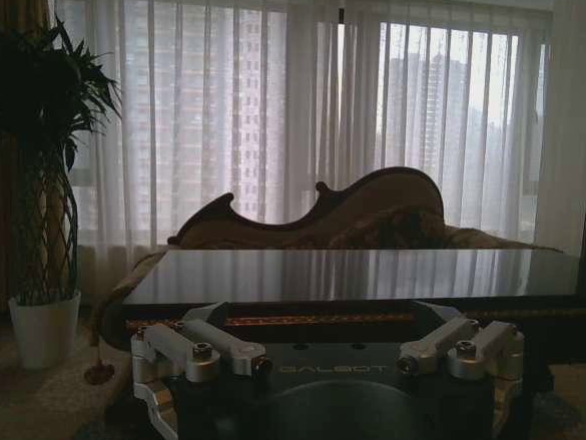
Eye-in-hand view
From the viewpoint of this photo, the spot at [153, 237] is 2.8 m away.
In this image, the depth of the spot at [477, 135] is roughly 3.1 m.
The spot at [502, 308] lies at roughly 0.7 m from the camera.
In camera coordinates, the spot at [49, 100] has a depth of 1.9 m.
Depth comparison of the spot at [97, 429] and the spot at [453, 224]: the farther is the spot at [453, 224].
